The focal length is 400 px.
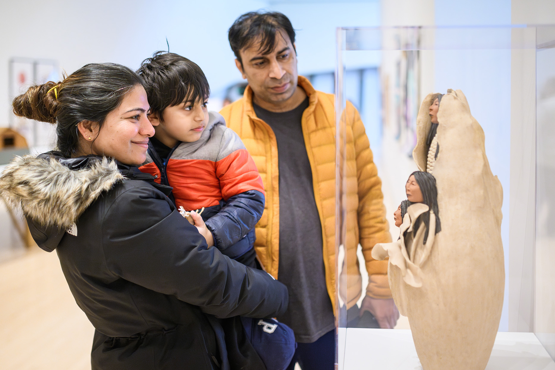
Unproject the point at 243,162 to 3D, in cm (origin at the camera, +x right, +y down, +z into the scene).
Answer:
(-10, -7, 116)

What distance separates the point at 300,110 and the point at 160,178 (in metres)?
0.64

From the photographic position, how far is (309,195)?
1452 millimetres

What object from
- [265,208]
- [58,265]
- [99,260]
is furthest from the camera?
[58,265]

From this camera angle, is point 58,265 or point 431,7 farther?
point 58,265

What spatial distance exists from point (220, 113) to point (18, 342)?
2.32 meters

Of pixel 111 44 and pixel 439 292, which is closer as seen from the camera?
pixel 439 292

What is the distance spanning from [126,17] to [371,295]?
179 inches

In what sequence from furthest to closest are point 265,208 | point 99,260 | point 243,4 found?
point 243,4 → point 265,208 → point 99,260

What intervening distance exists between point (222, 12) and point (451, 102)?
570 centimetres

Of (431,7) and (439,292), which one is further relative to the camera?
(431,7)

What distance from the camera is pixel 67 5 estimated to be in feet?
13.4

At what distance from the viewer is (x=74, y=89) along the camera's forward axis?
0.89 m

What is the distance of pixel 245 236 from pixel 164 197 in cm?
33

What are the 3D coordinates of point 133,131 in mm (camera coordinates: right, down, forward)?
(-335, -125, 916)

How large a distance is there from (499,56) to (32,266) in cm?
420

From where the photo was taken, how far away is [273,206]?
4.67 ft

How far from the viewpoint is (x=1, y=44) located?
12.8 feet

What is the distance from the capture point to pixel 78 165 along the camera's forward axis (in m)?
0.87

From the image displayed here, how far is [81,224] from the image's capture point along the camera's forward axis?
852 mm

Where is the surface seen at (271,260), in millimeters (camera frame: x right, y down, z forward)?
(-20, 268, 1405)

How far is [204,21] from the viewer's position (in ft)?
18.2

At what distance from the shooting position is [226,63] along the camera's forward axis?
6.19 m
